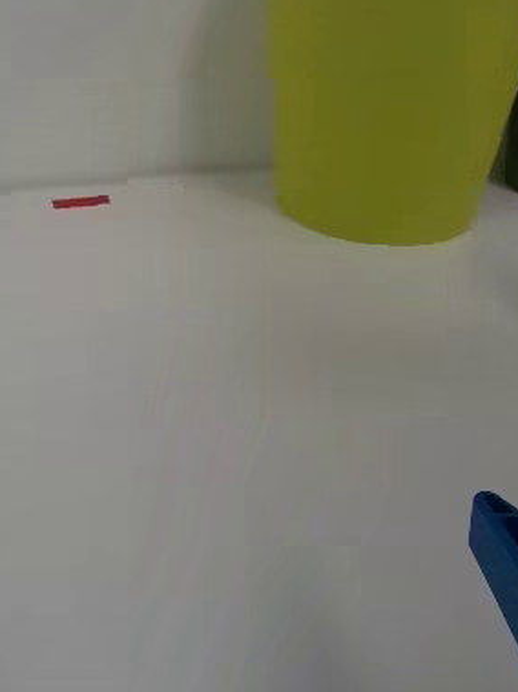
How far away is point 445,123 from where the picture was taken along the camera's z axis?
469 millimetres

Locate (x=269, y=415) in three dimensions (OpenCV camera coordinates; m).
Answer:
(0.004, 0.033, 0.348)

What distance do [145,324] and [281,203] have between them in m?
0.204

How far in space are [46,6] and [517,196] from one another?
410 mm

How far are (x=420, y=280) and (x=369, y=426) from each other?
0.547 ft

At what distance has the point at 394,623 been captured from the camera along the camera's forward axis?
24.4cm

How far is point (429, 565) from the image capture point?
268 millimetres

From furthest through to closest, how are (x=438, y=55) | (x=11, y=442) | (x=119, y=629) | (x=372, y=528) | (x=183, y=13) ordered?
(x=183, y=13), (x=438, y=55), (x=11, y=442), (x=372, y=528), (x=119, y=629)

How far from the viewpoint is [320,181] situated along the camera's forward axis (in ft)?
1.694

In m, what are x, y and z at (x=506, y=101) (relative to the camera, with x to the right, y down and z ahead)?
(0.168, -0.167, 0.491)

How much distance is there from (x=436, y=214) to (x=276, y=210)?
127 millimetres

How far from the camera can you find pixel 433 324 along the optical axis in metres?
0.432

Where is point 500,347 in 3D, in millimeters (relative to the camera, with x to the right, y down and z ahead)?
(135, 0, 411)

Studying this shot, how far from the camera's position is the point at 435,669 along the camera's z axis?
0.229 m

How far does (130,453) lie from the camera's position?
1.039ft

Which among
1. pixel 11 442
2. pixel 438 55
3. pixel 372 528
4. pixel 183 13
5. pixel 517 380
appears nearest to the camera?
pixel 372 528

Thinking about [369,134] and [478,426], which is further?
[369,134]

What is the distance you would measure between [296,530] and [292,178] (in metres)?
0.326

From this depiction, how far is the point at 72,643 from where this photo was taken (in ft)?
0.755

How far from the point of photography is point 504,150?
651mm

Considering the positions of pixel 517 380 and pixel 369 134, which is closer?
pixel 517 380

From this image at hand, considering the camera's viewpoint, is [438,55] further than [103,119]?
No

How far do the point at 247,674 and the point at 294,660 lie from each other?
1.6 centimetres
